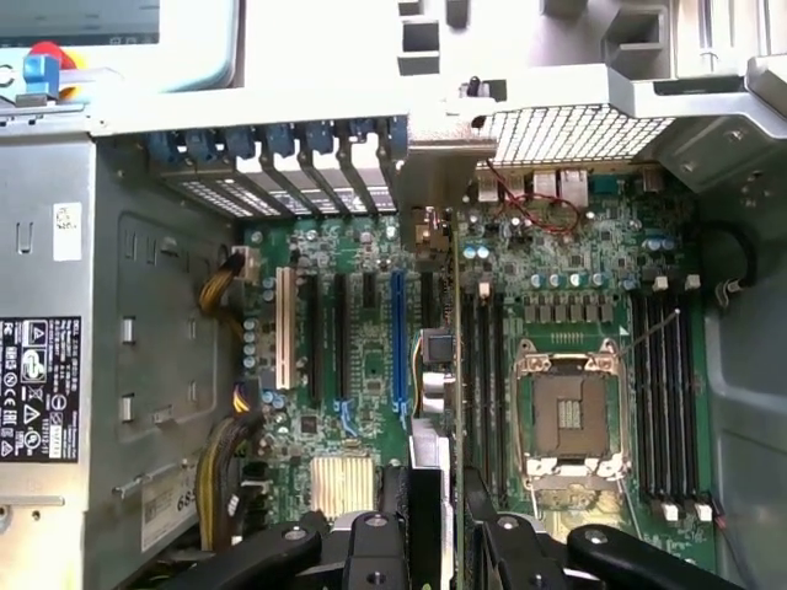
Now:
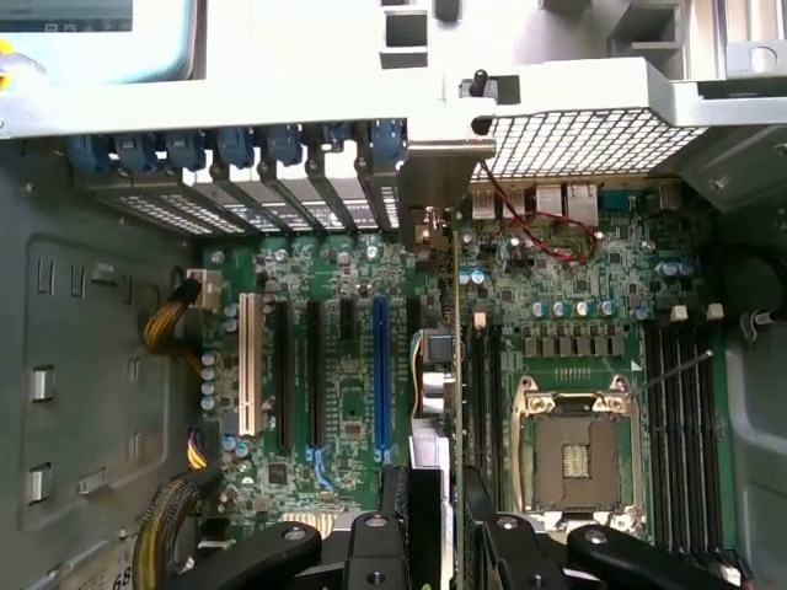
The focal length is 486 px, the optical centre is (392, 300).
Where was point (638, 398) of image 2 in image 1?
[625, 359]
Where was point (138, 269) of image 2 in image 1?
[194, 245]
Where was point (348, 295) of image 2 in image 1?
[370, 269]
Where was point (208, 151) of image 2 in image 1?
[257, 143]
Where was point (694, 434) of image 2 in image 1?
[675, 391]
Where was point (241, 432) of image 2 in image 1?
[278, 386]
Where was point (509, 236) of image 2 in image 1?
[511, 217]
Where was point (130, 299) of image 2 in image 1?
[188, 268]
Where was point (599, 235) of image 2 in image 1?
[590, 215]
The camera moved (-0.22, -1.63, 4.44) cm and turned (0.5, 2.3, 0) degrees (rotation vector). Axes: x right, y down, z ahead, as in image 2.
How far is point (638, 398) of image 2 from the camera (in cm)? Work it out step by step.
In image 1: (625, 359)
Lens distortion: small
Corrected for the turn = (625, 359) rotated by (-0.5, -2.3, 0) degrees = (602, 362)
Shift in x = 602 − 638 = -36 px
Pixels from centre = 602 − 392 = 210 px
Depth = (focal length × move right − pixels from centre × move ahead) / shift = (486 × (-0.22) − 210 × 4.44) / (-36) = (-106.92 − 932.4) / (-36) = -1039.32 / (-36) = 28.9 cm
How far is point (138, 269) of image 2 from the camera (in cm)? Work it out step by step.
In image 1: (194, 245)
Lens distortion: small
Corrected for the turn = (194, 245) rotated by (-0.5, -2.3, 0) degrees = (171, 248)
Shift in x = 171 − 138 = 33 px
Pixels from centre = 171 − 392 = -221 px
Depth = (focal length × move right − pixels from centre × move ahead) / shift = (486 × (-0.22) − (-221) × 4.44) / 33 = (-106.92 − (-981.24)) / 33 = 874.32 / 33 = 26.5 cm
